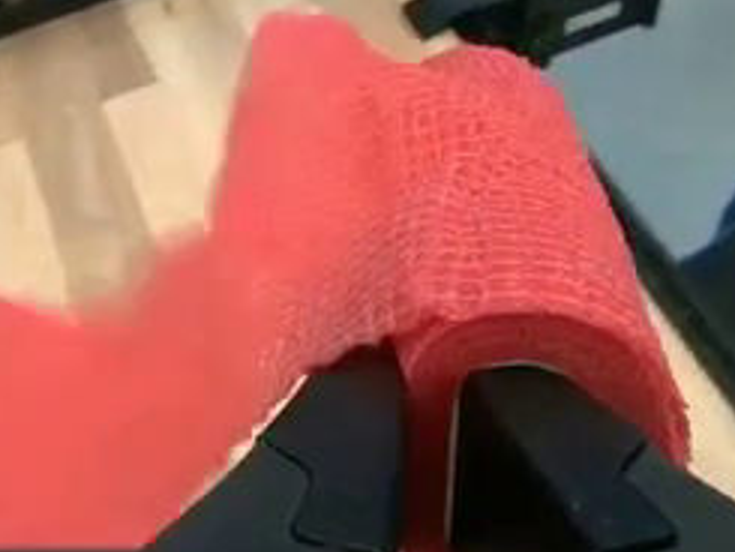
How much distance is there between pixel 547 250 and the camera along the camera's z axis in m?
0.10

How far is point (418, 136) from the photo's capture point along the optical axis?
12.1 cm

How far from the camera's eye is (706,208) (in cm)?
134.5

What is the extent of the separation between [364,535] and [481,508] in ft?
0.08

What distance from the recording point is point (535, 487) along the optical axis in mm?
70

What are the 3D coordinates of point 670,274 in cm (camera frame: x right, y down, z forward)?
(12.6, -0.1, 41.5)

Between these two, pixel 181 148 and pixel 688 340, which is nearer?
pixel 688 340

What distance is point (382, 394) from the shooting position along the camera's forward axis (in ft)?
0.28

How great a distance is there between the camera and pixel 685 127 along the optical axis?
1.43 meters

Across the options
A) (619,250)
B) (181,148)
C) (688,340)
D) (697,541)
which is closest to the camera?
(697,541)

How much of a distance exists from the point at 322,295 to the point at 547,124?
40mm

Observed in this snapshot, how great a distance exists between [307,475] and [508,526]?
17 mm

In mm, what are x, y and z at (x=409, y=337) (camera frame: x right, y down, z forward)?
(4, 6, 96)

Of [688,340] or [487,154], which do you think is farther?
[688,340]

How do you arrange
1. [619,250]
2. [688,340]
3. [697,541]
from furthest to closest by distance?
[688,340], [619,250], [697,541]

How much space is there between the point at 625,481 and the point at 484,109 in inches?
2.50

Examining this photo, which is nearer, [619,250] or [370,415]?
[370,415]

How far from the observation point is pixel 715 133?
1.42 m

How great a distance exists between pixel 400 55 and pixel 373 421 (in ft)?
1.43

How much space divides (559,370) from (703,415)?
1.032ft

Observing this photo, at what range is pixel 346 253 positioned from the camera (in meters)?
0.11

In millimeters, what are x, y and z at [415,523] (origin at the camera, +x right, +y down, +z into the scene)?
(5, 24, 98)

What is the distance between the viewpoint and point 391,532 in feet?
0.22
